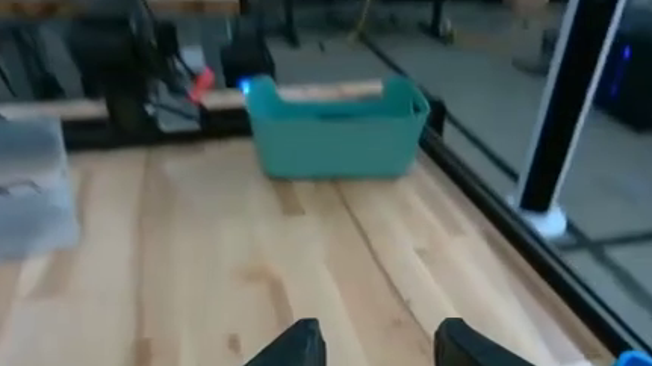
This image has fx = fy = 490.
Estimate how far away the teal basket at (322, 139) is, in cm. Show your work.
True size ≈ 18.5 cm
Edges: (251, 128), (422, 128)
Size in the image = 422 − 251 = 171 px
Depth = focal length × true size ÷ size in the image = 490 × 18.5 ÷ 171 = 53.0 cm
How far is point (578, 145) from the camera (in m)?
2.648
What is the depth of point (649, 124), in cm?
280.0
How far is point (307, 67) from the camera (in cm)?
348.0
